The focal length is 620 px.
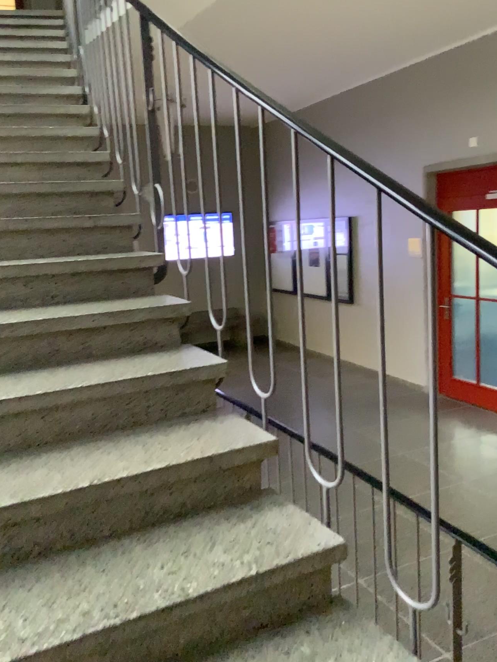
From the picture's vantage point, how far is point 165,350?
2.08 metres

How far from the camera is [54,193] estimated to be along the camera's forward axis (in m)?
2.74

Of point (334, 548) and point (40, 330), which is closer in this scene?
point (334, 548)

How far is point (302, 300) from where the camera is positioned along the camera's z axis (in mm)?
1440

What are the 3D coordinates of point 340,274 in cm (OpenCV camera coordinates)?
(20, -12, 137)

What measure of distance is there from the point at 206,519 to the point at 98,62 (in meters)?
2.40

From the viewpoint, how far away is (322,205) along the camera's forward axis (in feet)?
4.52

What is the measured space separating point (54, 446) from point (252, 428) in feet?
1.78

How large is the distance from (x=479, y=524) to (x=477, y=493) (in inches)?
14.3

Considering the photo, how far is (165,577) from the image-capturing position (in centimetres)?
131

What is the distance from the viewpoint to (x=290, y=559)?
138 centimetres

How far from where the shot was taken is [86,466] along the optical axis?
153 centimetres

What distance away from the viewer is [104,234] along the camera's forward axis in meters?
2.53

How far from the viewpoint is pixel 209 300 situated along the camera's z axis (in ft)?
6.74

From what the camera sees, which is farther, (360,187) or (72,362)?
(72,362)

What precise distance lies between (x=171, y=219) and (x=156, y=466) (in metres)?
0.99

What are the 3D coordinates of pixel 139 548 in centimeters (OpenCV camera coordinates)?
(-25, 50, 144)

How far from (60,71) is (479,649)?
410 cm

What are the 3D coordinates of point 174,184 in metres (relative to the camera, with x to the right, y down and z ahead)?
(-0.27, -0.53, 2.22)

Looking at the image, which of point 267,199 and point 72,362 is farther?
point 72,362

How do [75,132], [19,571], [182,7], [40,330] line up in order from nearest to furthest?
[19,571] < [40,330] < [75,132] < [182,7]

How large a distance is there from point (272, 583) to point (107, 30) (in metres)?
2.64

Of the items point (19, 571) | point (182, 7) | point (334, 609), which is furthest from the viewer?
point (182, 7)
